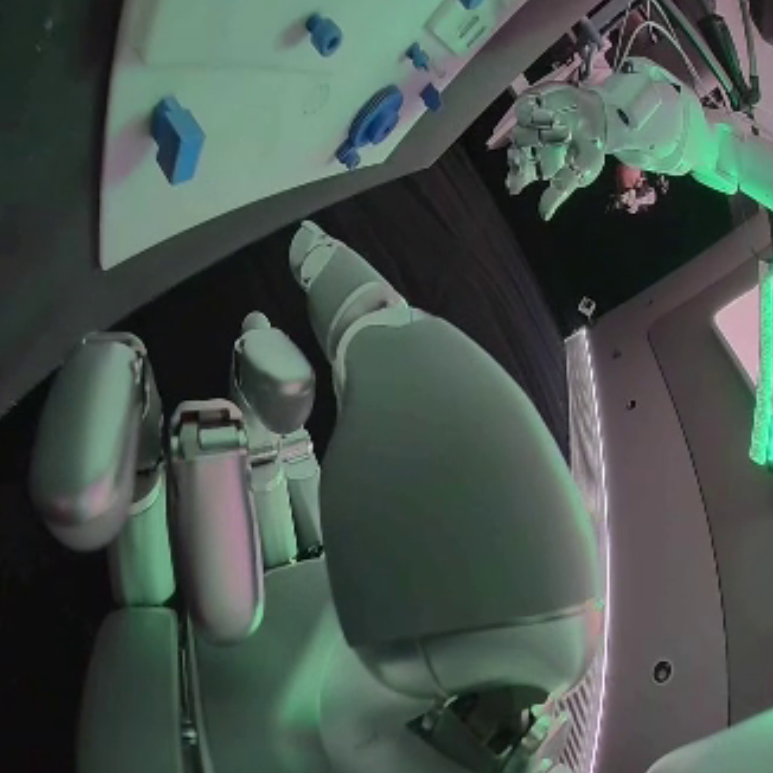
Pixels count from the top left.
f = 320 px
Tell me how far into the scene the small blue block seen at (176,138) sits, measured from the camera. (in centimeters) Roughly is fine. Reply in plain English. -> The distance between the lens and the small blue block seen at (176,138) is 10 cm.
